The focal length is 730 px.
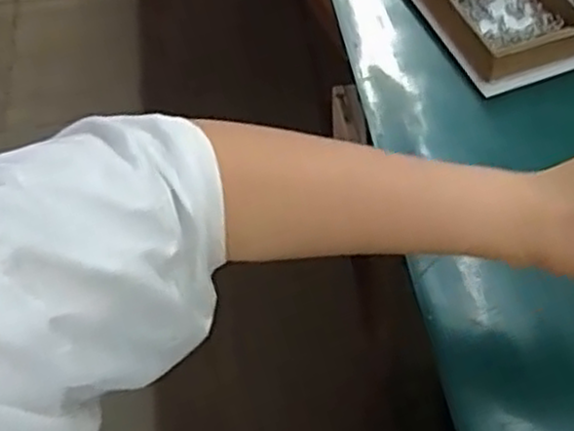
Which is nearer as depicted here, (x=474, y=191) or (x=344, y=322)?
(x=474, y=191)

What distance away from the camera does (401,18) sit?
2.134 ft

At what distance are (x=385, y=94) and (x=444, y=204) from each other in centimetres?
22.7

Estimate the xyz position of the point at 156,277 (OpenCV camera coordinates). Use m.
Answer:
(-0.056, 0.026, 0.339)

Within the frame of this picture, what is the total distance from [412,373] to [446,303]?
25.90 inches

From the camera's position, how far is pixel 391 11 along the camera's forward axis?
2.144 feet

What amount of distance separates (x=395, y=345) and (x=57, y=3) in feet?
3.645

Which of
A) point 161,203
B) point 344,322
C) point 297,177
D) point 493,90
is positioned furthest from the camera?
point 344,322

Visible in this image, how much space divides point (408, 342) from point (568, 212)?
789 millimetres

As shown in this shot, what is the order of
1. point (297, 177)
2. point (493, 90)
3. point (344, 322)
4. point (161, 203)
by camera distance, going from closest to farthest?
point (161, 203) < point (297, 177) < point (493, 90) < point (344, 322)

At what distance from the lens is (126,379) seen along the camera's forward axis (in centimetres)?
35.1

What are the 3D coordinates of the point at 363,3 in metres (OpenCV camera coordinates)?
(0.069, -0.193, 0.648)

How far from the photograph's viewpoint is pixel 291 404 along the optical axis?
3.899ft

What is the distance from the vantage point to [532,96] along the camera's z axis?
1.913 ft

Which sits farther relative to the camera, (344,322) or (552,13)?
(344,322)

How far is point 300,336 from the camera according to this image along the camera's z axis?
4.025 feet

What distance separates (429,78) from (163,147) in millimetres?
305

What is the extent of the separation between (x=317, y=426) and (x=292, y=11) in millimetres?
893

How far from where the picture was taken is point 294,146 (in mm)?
392

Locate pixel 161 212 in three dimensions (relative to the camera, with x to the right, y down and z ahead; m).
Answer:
(-0.054, -0.002, 0.335)

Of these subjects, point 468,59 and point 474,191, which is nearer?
point 474,191

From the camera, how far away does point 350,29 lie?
24.65 inches

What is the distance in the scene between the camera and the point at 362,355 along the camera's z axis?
1164 millimetres
